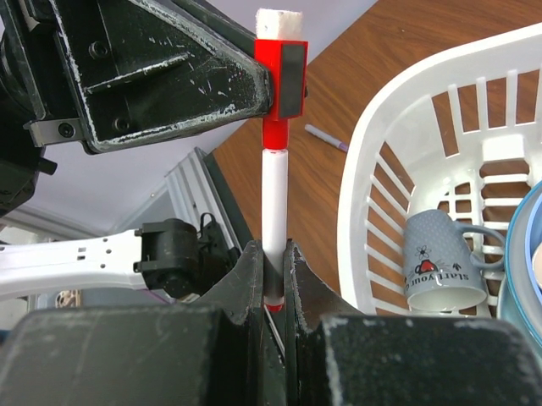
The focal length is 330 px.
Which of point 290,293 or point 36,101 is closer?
point 290,293

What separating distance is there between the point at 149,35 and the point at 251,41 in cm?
3.5

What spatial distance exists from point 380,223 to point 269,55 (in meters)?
0.284

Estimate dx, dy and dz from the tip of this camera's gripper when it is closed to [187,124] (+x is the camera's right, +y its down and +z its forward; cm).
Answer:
(-3.0, -4.7, -3.5)

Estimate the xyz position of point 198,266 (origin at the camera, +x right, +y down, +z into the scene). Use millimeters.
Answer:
(-101, 74, 425)

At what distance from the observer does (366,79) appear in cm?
52.2

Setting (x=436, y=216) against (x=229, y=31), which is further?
(x=436, y=216)

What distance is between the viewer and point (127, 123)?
13.4 cm

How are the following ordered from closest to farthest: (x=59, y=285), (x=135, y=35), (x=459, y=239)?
(x=135, y=35)
(x=459, y=239)
(x=59, y=285)

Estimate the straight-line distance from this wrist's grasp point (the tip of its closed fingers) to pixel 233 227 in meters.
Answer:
0.414

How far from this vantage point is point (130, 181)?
68.2 cm

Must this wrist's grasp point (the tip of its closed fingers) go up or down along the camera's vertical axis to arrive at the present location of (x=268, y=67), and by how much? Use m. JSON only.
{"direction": "up", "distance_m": 0.059}

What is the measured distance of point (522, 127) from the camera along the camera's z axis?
312mm

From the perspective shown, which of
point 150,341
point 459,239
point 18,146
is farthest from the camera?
point 459,239

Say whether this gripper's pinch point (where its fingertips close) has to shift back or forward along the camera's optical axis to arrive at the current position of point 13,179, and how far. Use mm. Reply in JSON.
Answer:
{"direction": "forward", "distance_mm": 69}

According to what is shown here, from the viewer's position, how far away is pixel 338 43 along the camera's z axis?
1.932 feet

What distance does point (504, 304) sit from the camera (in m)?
0.264

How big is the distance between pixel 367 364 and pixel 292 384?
0.152 feet

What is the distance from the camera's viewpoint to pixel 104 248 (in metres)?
0.389

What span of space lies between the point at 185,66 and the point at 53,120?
0.202ft

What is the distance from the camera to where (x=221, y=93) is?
4.11 inches

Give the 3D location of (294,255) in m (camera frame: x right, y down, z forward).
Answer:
(0.006, 0.017, 0.121)

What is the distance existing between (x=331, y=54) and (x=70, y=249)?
0.507 metres

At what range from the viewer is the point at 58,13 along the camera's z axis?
12.0 cm

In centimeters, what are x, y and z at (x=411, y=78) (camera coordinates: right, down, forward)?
(11.4, -11.1, 28.2)

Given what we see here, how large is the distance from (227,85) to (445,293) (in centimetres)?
28.7
